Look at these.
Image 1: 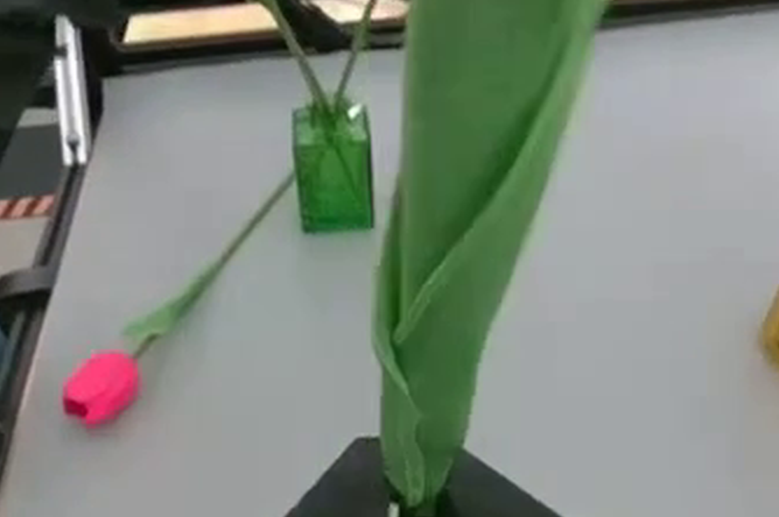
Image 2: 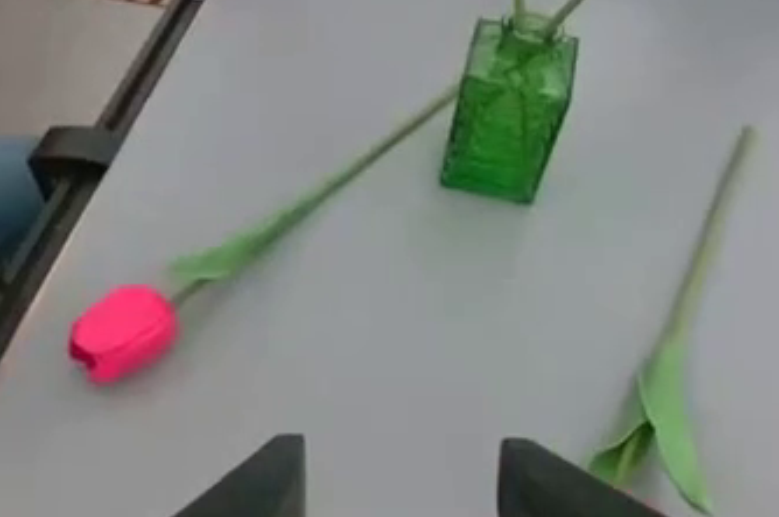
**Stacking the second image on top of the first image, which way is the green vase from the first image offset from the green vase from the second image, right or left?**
left

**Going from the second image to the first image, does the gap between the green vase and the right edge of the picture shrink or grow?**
grow

